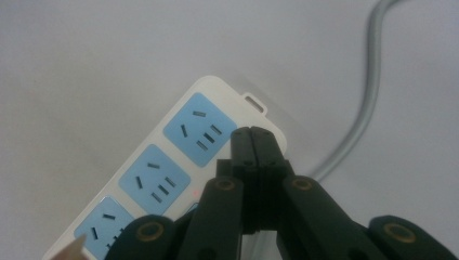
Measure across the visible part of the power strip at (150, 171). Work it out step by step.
Actual span ≈ 14.2 cm
Opposite edges: (75, 219), (261, 103)
Span in the image = √((261 - 75)² + (219 - 103)²) = 219 px
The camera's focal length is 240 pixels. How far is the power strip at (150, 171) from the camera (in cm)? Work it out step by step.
Depth = focal length · actual span / span in the image = 240 · 14.2 / 219 = 15.6 cm
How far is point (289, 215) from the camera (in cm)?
6.7
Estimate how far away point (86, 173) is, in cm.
17.5
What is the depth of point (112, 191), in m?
0.144
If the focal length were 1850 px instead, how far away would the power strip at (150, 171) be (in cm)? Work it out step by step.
Depth = focal length · actual span / span in the image = 1850 · 14.2 / 219 = 120.0 cm
